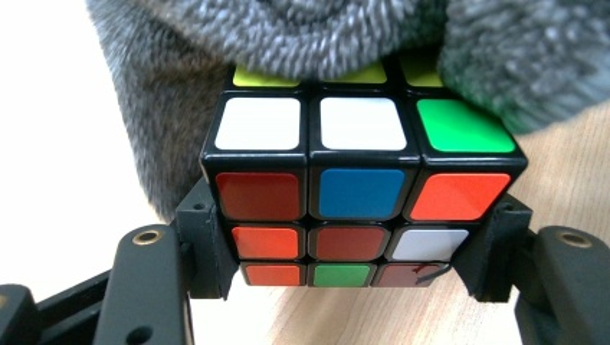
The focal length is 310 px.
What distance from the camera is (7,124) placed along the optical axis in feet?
0.70

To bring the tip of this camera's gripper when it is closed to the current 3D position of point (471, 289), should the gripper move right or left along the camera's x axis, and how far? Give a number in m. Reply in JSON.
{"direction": "right", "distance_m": 0.034}

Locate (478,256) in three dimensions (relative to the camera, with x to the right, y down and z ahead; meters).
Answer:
(0.044, 0.021, 0.078)

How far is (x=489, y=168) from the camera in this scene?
6.3cm

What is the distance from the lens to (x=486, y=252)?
7.5cm

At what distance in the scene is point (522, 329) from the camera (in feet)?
0.23

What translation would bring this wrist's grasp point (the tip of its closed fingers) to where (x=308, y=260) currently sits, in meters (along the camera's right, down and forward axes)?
(-0.009, 0.019, -0.021)

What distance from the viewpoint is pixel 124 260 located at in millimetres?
62

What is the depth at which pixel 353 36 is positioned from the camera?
0.230 feet

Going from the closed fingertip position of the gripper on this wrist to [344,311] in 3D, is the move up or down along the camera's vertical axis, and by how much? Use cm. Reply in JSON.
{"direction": "down", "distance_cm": 5.5}

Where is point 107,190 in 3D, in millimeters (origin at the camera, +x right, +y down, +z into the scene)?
(-115, 10, 180)

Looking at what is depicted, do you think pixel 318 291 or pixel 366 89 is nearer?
pixel 366 89

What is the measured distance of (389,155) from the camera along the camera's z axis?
0.06 m

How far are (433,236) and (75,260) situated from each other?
0.567 ft

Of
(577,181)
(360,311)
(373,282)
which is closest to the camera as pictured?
(373,282)

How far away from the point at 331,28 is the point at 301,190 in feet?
0.12

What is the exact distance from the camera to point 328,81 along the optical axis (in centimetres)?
7.7

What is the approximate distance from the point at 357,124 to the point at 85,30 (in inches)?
12.00

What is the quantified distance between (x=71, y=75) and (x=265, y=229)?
247 mm

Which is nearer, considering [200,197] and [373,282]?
[200,197]

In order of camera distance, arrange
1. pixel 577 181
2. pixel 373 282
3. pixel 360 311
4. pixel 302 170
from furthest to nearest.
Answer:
pixel 577 181 → pixel 360 311 → pixel 373 282 → pixel 302 170

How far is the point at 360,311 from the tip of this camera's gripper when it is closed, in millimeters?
63

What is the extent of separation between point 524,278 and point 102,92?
263 mm

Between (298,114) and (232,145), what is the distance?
0.02m

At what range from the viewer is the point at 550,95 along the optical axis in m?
0.07

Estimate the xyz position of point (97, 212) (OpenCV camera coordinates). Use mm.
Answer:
(-116, 22, 173)

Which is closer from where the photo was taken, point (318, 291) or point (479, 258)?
point (479, 258)
